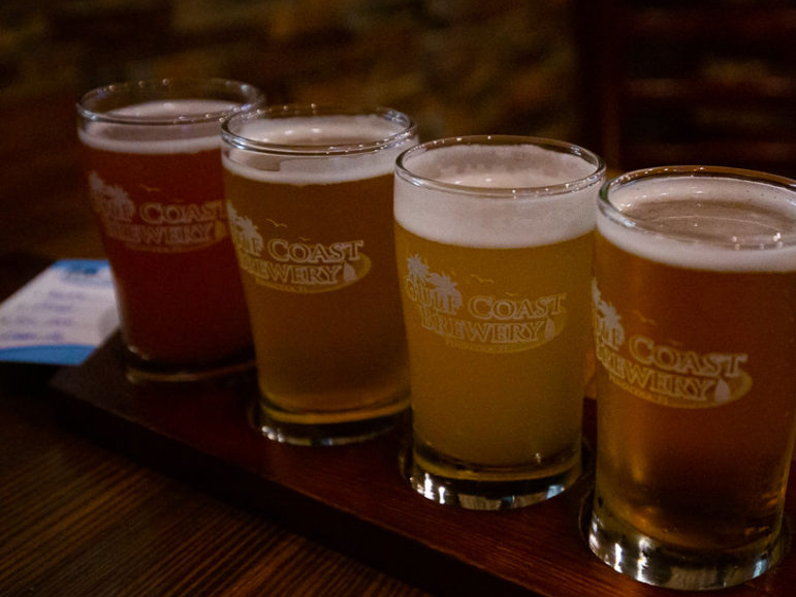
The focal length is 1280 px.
(1) Of the reddish beer in glass at pixel <168, 223> and the glass base at pixel <670, 560>, which is a longer way from the camera? Reply in plain English.
Solution: Looks like the reddish beer in glass.
(2) length the reddish beer in glass at pixel <168, 223> please
(Unit: cm) No need to be exact. Reply in plain English.
Solution: My estimate is 10 centimeters.
(3) What's the camera depth reading for the white foam head at pixel <717, 223>? (Unit: cm) No need to be exact. Reply in plain English.
Solution: About 33 centimeters.
(4) Give the depth of the beer glass at pixel <702, 367> relative to the camera. (Unit: cm) No need to be exact. Reply in plain English.
Solution: Estimated at 31 centimeters.
(5) The glass base at pixel <670, 560> from the beer glass at pixel <702, 367>, distance? (Unit: cm) No need to be exact. Reply in plain English.
Solution: Roughly 6 centimeters in a straight line.
